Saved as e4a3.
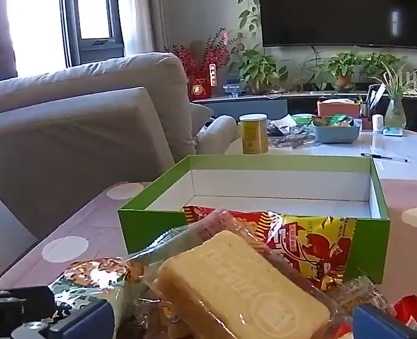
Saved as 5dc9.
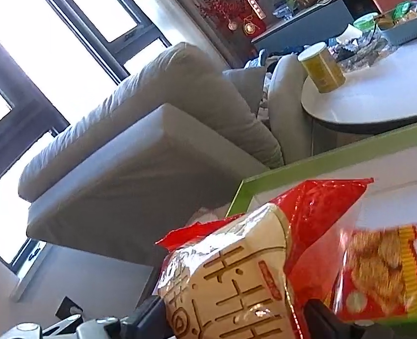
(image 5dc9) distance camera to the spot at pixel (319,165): 36 centimetres
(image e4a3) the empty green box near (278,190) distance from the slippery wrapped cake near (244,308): 31 centimetres
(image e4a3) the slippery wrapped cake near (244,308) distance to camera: 21 centimetres
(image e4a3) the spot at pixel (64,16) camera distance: 181 centimetres
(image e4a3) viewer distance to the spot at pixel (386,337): 9 centimetres
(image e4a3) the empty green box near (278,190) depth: 51 centimetres
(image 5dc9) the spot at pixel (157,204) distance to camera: 69 centimetres
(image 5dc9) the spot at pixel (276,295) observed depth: 11 centimetres
